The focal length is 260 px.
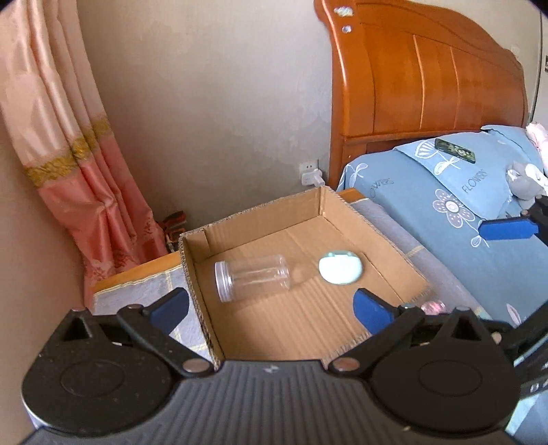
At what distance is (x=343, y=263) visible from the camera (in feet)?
1.096

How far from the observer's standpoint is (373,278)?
340 mm

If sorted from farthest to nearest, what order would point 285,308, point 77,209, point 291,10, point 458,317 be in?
point 291,10 → point 77,209 → point 285,308 → point 458,317

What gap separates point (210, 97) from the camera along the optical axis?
73.7cm

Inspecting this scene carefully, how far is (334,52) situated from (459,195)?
58.5cm

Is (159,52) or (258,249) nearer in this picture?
(258,249)

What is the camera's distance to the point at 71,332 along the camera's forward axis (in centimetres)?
6.5

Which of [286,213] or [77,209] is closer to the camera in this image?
[286,213]

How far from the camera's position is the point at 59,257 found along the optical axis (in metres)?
0.486

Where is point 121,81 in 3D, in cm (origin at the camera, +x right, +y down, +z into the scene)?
(-46.7, -46.0, 59.1)

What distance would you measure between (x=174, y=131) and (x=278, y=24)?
50.4 centimetres

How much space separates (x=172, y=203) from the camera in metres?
0.938

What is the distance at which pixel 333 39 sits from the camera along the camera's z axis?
2.006 feet

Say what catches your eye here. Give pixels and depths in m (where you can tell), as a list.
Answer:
- clear plastic jar (252, 277)
- pale mint oval case (341, 268): 0.331 m
- blue flowered pillow (482, 166): 0.625 m
- pink curtain (69, 137): 0.376 m
- open cardboard box (394, 253): 0.304 m

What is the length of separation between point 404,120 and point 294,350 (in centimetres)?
87.7

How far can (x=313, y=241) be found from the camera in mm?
415

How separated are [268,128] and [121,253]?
646mm

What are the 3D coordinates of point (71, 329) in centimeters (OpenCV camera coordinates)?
(-7.3, 3.7, 6.6)
